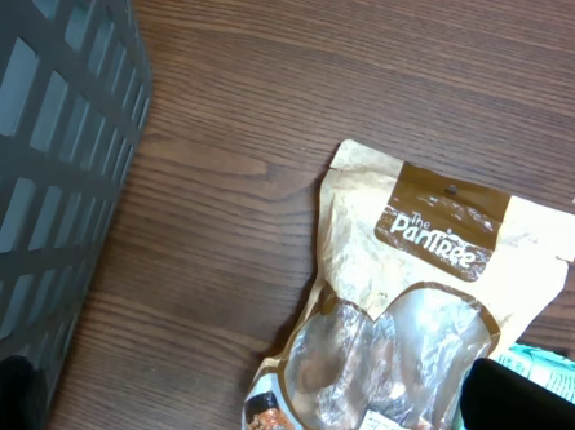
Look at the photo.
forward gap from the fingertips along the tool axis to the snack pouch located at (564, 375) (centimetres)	12.6
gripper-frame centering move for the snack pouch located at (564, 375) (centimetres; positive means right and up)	[+20.6, -12.4]
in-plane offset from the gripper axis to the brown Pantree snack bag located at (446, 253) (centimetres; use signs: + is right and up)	[+13.0, -5.4]
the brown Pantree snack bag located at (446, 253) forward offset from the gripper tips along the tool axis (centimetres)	15.9
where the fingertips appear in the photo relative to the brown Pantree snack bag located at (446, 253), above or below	below
